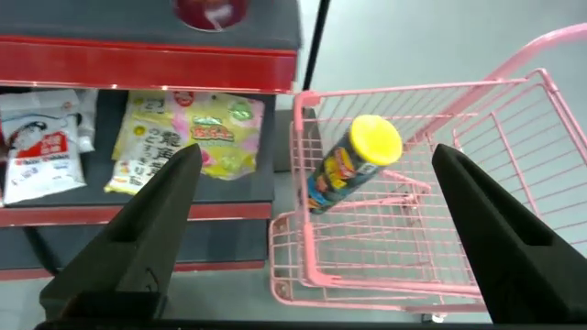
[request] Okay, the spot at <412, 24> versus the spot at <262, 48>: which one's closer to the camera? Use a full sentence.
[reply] The spot at <412, 24> and the spot at <262, 48> differ in depth, and the closer of them is the spot at <262, 48>.
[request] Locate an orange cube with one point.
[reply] This photo doesn't show any orange cube.
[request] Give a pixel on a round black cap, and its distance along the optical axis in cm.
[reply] I can't answer that: there isn't a round black cap in the photo.
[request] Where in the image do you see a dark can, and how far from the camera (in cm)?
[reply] <353, 165>, 38.2 centimetres
